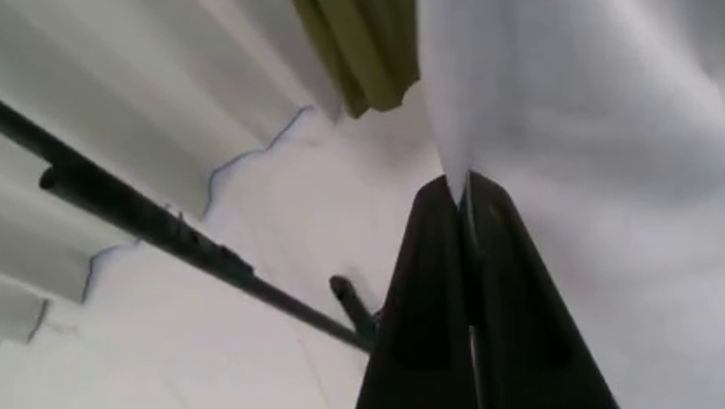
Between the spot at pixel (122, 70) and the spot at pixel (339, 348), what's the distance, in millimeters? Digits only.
722
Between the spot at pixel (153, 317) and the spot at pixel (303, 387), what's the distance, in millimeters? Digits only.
463
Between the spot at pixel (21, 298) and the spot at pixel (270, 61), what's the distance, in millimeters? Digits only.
865
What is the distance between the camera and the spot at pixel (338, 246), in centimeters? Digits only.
128
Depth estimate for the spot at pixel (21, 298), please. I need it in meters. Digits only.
1.46
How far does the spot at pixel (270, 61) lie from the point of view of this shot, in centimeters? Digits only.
129
